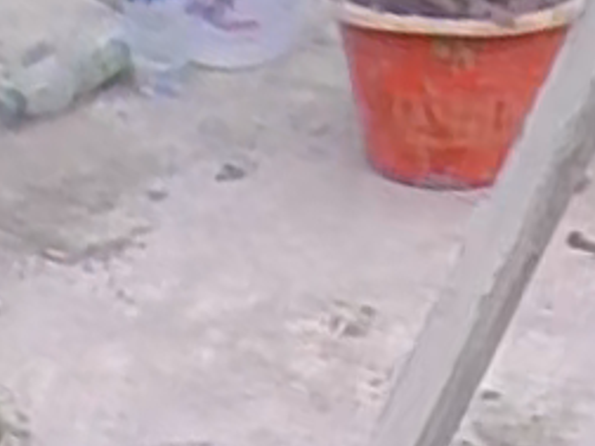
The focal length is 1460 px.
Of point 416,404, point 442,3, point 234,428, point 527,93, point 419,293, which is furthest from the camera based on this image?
point 442,3

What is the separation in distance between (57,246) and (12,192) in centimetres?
13.2

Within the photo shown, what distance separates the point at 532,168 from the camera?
1.670 feet

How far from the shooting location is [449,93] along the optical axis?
148.3 cm

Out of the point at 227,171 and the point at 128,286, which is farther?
the point at 227,171

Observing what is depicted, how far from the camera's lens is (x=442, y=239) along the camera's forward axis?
1421 millimetres

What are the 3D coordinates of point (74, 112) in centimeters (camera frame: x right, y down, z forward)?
(-27.3, -13.6, 178.0)

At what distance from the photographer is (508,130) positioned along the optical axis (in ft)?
5.06

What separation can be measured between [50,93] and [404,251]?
0.57m

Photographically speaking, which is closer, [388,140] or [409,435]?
[409,435]

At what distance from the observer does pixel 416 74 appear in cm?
146.1

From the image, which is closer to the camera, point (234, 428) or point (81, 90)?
point (234, 428)

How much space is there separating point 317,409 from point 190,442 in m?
0.11

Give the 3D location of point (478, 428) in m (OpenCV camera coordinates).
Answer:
(0.141, 0.161, 1.148)

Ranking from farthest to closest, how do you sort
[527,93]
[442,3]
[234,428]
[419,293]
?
[442,3], [527,93], [419,293], [234,428]

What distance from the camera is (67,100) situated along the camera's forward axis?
5.872 ft

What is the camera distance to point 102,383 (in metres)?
1.21

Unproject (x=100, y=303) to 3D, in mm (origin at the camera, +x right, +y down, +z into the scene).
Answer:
(-186, 76, 1369)

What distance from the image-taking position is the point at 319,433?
115.3 centimetres

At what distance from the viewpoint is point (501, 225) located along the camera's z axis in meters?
0.50

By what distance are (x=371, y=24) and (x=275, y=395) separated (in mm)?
402

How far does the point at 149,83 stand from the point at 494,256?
4.676ft

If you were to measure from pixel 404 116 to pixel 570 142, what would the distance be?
1.00m
